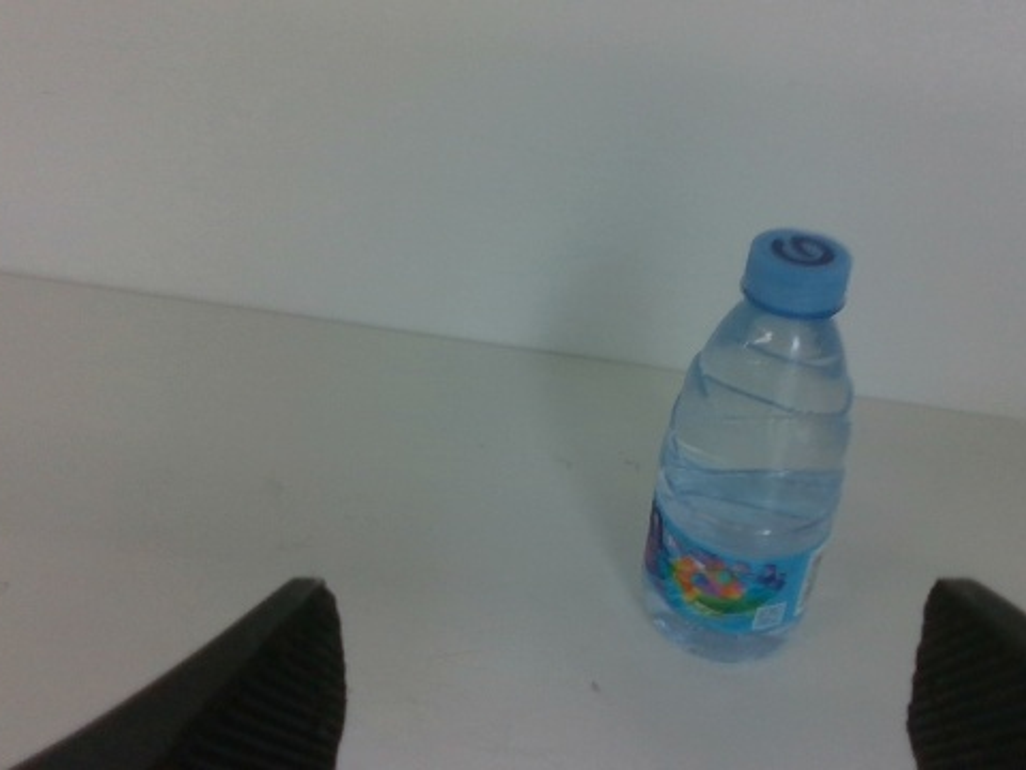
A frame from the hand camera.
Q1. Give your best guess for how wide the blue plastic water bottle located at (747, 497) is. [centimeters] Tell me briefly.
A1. About 6.0 centimeters, judging by the image.

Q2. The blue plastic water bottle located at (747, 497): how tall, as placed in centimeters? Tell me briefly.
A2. It's 16.9 centimeters tall.

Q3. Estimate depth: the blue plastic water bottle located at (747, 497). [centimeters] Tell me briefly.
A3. Its depth is about 32.9 centimeters.

